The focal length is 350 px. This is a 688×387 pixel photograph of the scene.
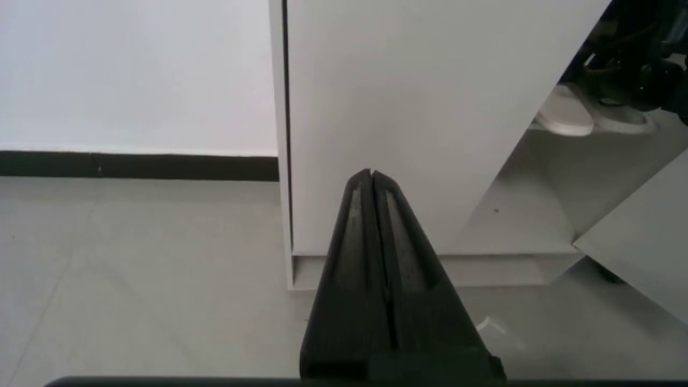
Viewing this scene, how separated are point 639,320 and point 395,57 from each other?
847mm

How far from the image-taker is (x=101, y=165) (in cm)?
75.9

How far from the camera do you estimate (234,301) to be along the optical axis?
2.225 ft

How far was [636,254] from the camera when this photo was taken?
0.546 metres

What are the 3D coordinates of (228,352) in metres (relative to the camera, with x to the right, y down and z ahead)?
(-0.207, 0.280, 0.625)

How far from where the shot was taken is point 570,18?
0.302 metres

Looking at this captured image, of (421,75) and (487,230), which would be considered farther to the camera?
(487,230)

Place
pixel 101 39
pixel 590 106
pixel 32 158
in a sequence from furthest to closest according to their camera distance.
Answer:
pixel 32 158 > pixel 101 39 > pixel 590 106

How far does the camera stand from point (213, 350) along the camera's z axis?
0.623 meters

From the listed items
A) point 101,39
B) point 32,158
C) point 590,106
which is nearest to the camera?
point 590,106

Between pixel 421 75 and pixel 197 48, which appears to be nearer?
pixel 421 75

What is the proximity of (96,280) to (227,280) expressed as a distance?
250 mm

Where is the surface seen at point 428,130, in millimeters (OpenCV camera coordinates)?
(96, -75, 389)

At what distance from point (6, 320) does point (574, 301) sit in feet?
3.706

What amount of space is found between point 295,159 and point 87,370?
50.9cm

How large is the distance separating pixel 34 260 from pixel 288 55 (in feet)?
2.362

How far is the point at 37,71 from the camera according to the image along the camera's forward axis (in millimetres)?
603

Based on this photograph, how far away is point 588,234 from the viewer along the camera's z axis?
0.619m

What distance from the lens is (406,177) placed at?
1.466 feet

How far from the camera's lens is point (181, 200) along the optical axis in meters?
0.782

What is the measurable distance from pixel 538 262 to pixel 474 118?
55.7 cm

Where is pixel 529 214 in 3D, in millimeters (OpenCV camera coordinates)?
(362, 33, 670)

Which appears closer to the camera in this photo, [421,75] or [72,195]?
[421,75]
